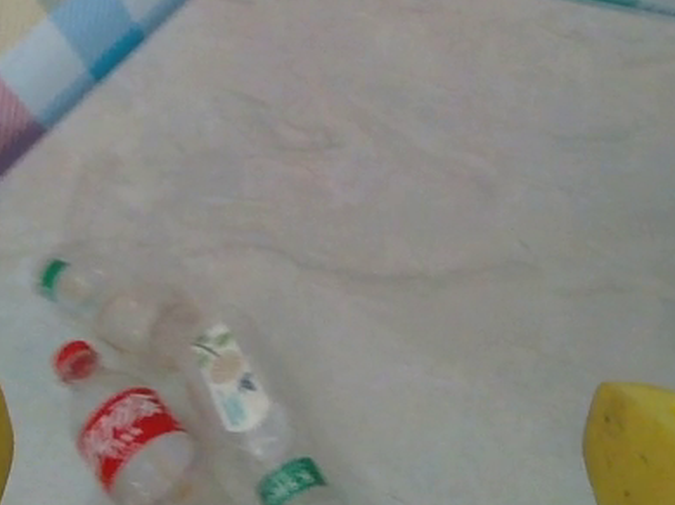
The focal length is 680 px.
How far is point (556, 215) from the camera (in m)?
0.496
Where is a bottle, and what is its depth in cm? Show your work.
Pixel: (147, 464)
Opposite edges: (117, 503), (194, 444)
Size in pixels = √((194 − 117)² + (503 − 444)²) = 97 px
Actual size ≈ 5.9 cm
Distance from the camera = focal length × actual size / size in pixels = 680 × 5.9 / 97 = 41.4 cm
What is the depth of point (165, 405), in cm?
46.5
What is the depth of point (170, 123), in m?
0.701
